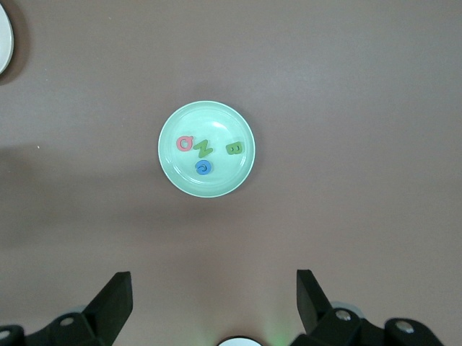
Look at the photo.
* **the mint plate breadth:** 8 in.
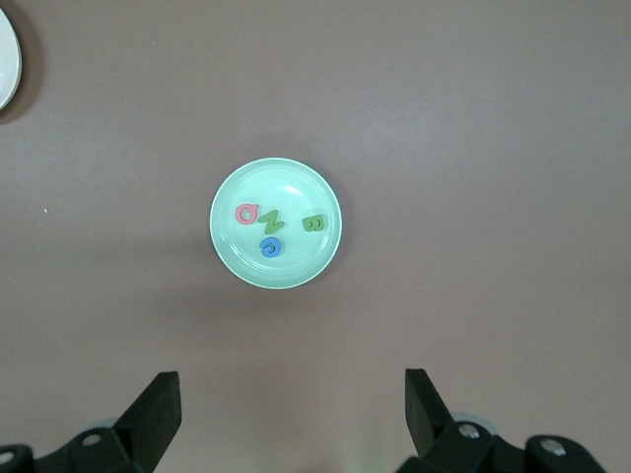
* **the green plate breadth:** 8 in.
